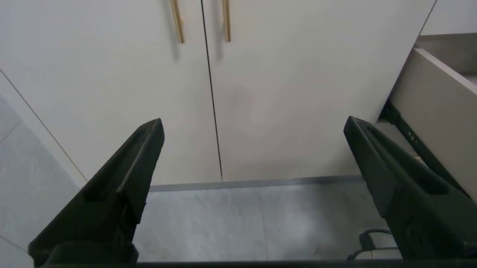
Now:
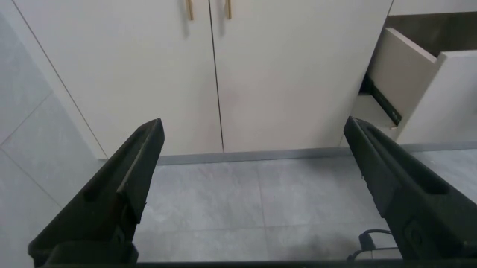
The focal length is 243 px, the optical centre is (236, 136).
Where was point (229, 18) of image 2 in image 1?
[228, 40]
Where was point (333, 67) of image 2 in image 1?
[351, 93]
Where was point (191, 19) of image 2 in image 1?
[181, 42]
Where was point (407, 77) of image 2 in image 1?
[445, 112]
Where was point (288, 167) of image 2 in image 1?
[294, 194]
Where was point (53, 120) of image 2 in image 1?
[22, 154]
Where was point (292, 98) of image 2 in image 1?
[302, 126]
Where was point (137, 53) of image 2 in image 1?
[118, 79]
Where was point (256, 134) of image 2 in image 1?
[260, 163]
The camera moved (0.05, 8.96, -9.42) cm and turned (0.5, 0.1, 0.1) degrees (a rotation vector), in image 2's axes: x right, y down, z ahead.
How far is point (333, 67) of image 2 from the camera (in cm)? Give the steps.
Match in image 1: (351, 93)
Lens distortion: small
Corrected for the turn = (351, 93) rotated by (-0.5, -0.1, -0.1) degrees = (350, 95)
Parallax in y = 95 - 67 = 28 px
Pixels from centre = 95 - 136 = -41 px
Depth = (focal length * move down - pixels from centre * move ahead) / parallax = (243 * 8.96 - (-41) * (-9.42)) / 28 = (2177.28 - 386.22) / 28 = 1791.06 / 28 = 64.0 cm
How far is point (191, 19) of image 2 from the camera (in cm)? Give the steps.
Match in image 1: (181, 42)
Lens distortion: small
Corrected for the turn = (181, 42) rotated by (-0.5, -0.1, -0.1) degrees = (181, 44)
Parallax in y = 44 - 19 = 25 px
Pixels from centre = 44 - 136 = -92 px
Depth = (focal length * move down - pixels from centre * move ahead) / parallax = (243 * 8.96 - (-92) * (-9.42)) / 25 = (2177.28 - 866.64) / 25 = 1310.64 / 25 = 52.4 cm
